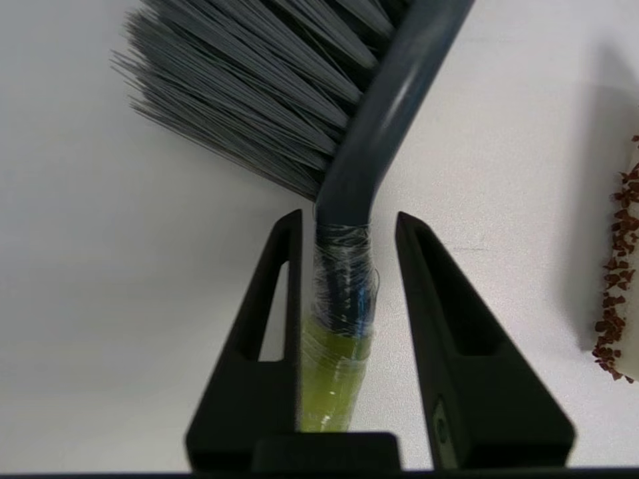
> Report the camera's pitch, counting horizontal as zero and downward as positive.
Approx. 81°.
